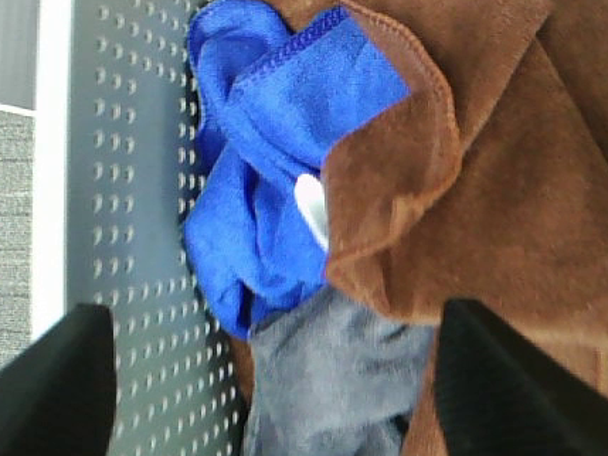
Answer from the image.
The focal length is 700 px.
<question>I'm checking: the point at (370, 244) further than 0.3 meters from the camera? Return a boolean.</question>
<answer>False</answer>
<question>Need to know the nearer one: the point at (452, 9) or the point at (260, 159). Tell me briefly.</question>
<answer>The point at (452, 9), it seems.</answer>
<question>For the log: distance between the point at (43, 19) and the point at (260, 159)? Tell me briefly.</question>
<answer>Around 0.09 meters, point to point.</answer>
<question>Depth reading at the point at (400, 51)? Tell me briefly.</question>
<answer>That's 0.22 meters.</answer>
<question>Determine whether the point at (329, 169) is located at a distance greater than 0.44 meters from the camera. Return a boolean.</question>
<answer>False</answer>
